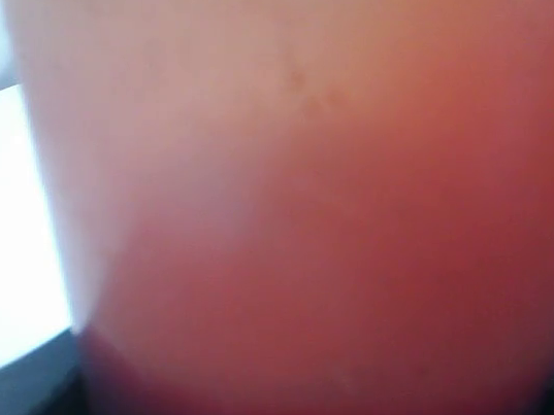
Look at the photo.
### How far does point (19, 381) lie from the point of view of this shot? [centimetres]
Close to 7.3 cm.

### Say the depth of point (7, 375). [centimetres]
7.4 cm or so.

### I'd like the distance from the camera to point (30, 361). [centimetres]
The camera is 7.8 cm from point (30, 361).

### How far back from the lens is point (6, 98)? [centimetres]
Roughly 51.0 cm.

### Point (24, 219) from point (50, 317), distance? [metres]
~0.100 m

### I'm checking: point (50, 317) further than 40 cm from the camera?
Nope.

